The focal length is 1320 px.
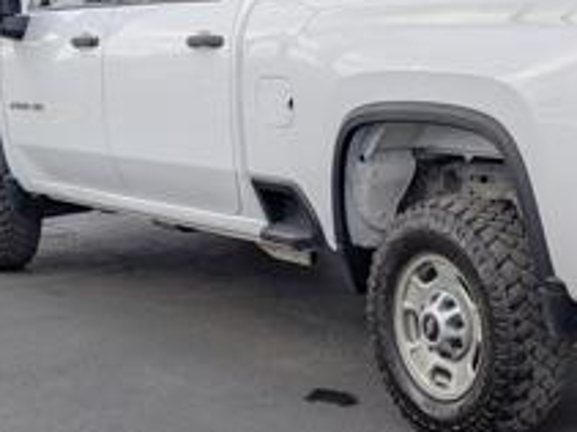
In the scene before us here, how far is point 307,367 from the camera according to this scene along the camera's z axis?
5.27 meters

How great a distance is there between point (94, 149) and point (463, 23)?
8.34 feet

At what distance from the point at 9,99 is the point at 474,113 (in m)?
3.43

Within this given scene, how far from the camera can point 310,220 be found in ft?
15.8

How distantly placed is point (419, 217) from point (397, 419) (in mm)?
798

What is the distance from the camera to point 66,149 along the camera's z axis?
627 centimetres

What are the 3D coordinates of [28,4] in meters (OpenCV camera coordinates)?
(-1.24, -1.03, 6.67)

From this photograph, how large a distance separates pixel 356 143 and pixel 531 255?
0.91 m

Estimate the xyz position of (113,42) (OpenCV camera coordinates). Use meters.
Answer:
(-0.73, -0.74, 5.78)

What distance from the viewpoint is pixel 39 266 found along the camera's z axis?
24.4 ft

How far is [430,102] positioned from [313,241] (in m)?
0.98

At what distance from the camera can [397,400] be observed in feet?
14.4

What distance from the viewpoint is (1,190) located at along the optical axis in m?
6.97

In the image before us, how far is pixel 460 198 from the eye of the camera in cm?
415

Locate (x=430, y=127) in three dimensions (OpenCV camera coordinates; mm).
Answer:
(465, -292, 4333)

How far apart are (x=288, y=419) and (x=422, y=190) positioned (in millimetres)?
917

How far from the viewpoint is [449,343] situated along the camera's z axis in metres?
4.20

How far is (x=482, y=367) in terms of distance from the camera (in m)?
3.98
